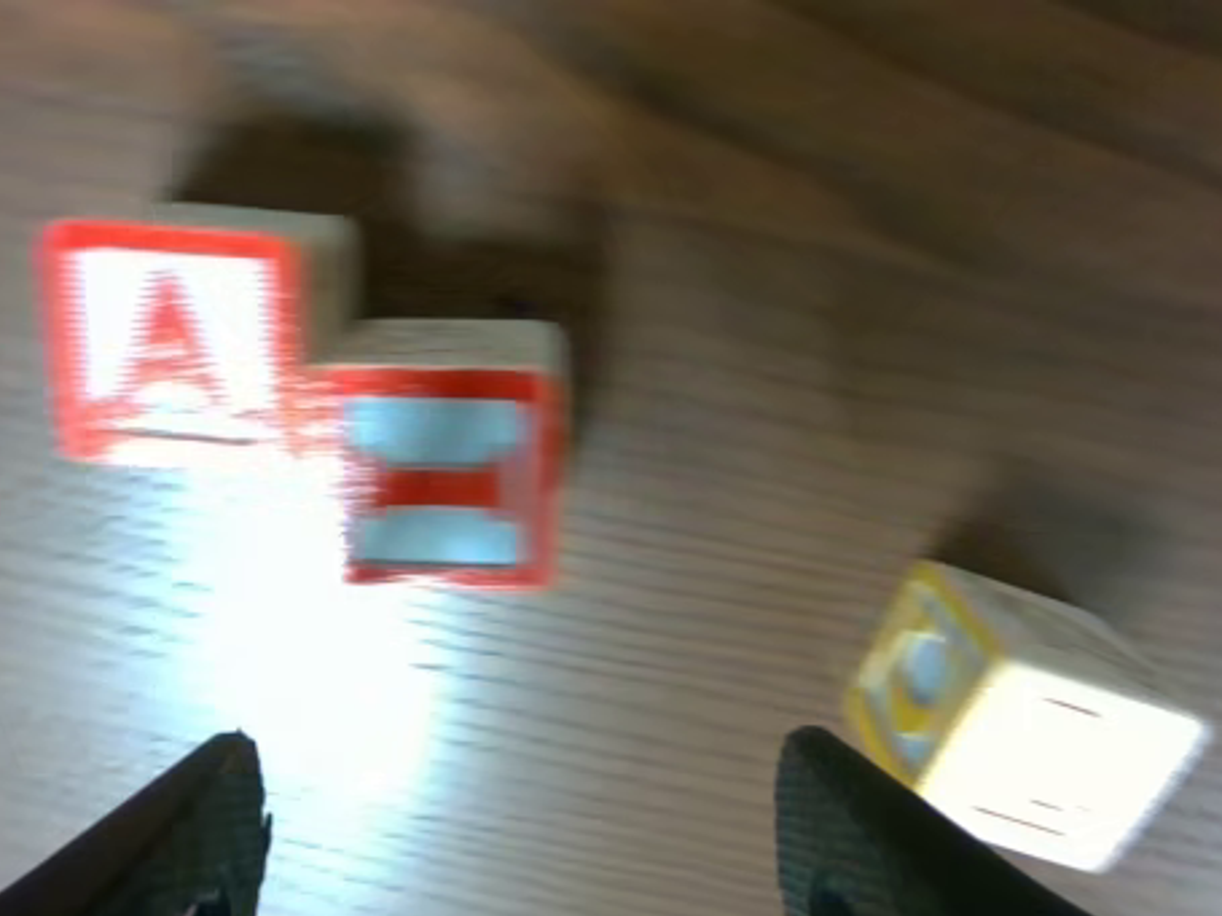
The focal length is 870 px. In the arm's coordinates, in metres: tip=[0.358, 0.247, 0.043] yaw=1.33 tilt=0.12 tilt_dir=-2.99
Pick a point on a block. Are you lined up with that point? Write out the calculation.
Block: pixel (1013, 710)
Spot straight below the gripper: (523, 586)
Gap right in the image: about 0.067 m
Gap up in the image: about -0.003 m
Image right, in the arm's axes = (cos(yaw), sin(yaw)) = (cos(1.33), sin(1.33)) = (0.238, 0.971)
Image up, in the arm's axes = (-sin(yaw), cos(yaw)) = (-0.971, 0.238)
Move = gap right * image right + gap up * image up = 0.067 * (0.238, 0.971) + (-0.003) * (-0.971, 0.238) = (0.019, 0.064) m
Target = tip + move = (0.358, 0.247) + (0.019, 0.064) = (0.377, 0.311) m
Distance to move = sqrt(0.019^2 + 0.064^2) = 0.067 m
Lined up (within 0.02 m)? 0.067 >= 0.02, so no
